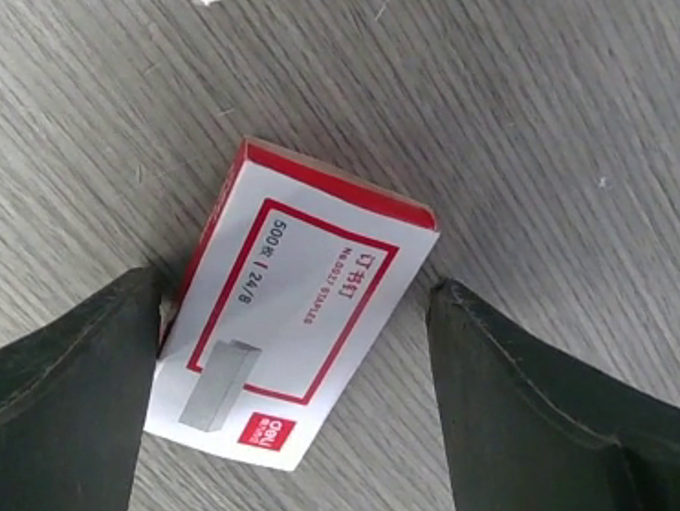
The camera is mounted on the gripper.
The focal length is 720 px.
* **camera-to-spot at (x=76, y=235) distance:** 14.3 cm
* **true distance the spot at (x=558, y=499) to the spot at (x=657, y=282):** 9.1 cm
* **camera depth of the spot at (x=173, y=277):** 15.0 cm
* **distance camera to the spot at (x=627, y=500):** 6.1 cm
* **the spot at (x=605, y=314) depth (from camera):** 15.8 cm
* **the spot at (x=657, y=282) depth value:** 15.4 cm
